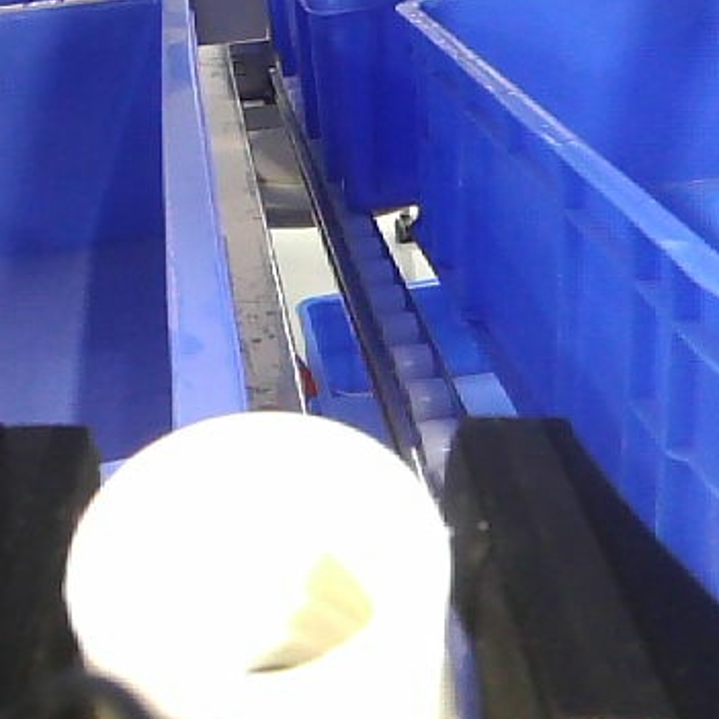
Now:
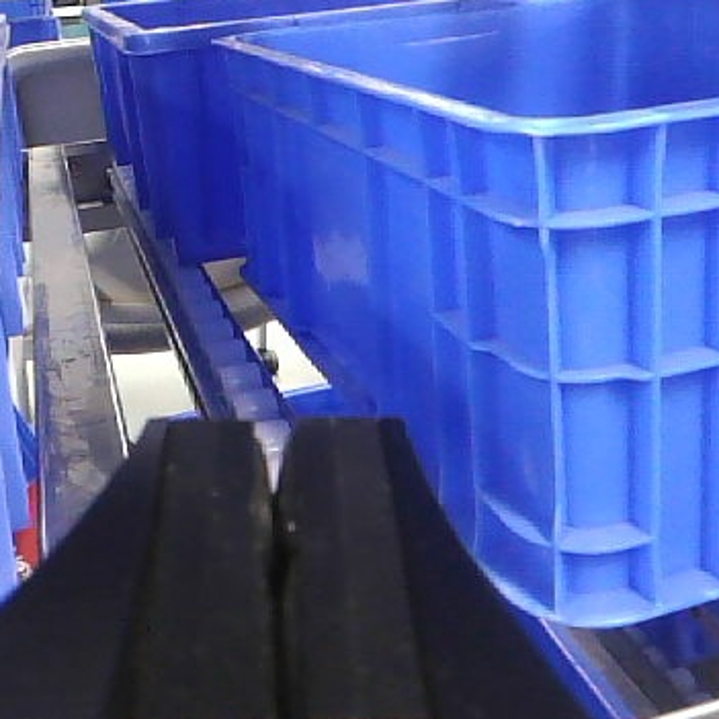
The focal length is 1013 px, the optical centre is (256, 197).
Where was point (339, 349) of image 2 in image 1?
[513, 352]
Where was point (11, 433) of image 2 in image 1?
hidden
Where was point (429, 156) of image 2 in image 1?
[640, 263]
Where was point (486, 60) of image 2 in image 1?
[683, 23]
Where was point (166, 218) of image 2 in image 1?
[337, 162]
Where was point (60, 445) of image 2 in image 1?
hidden
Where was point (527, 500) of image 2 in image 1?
hidden
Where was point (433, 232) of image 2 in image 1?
[635, 330]
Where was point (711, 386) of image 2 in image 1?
out of view
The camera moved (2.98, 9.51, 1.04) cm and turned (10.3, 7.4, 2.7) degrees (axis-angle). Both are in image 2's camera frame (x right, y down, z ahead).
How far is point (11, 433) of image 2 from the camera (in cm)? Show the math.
Same point in image 1: hidden, so can't triangulate
Estimated depth: about 28.0 cm
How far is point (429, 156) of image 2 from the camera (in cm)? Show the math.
Same point in image 1: (640, 263)
Lens distortion: small
Without the rotation = (640, 263) rotated by (-10.3, -7.4, -2.7) degrees = (511, 429)
Parallax in y = 429 - 156 = 273 px
Pixels from centre = 429 - 197 = 232 px
Depth = (focal length * move down - pixels from centre * move ahead) / parallax = (1013 * 9.51 - 232 * 1.04) / 273 = (9633.63 - 241.28) / 273 = 9392.35 / 273 = 34.4 cm
